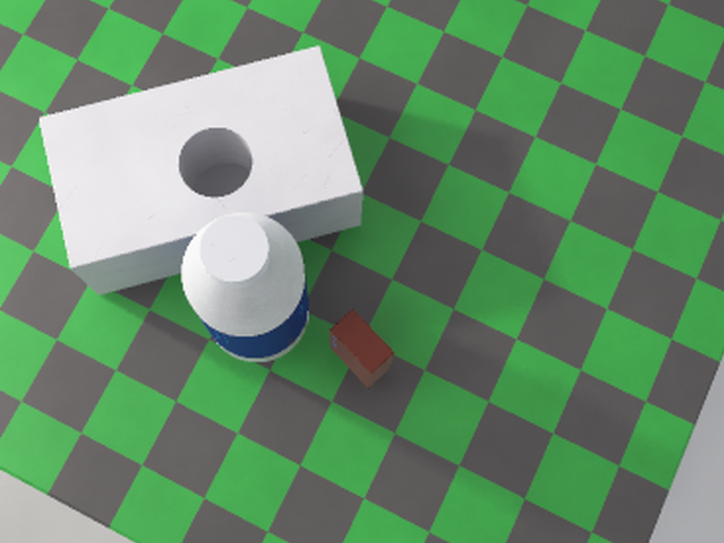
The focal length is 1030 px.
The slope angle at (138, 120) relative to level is 0°.
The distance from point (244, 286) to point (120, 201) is 4.4 in.
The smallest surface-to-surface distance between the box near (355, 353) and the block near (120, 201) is 2.2 in.
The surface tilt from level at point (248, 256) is 0°.
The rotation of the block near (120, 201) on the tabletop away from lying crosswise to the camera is 16°.
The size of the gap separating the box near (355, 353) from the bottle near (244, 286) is 0.7 in.
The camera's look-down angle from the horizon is 77°.
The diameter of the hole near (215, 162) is 1.5 in.
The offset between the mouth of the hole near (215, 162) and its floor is 2.2 in.
